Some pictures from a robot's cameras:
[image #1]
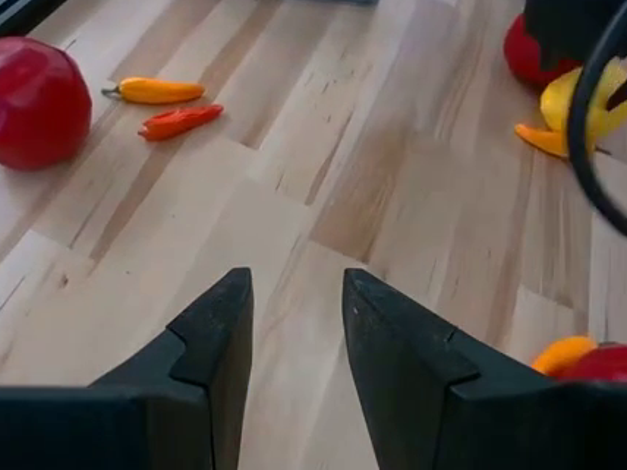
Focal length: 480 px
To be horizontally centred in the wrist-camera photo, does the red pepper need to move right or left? right
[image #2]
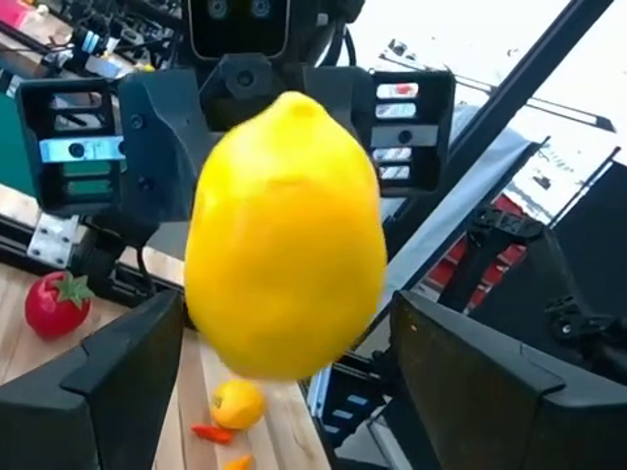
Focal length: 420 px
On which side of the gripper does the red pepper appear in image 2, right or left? left
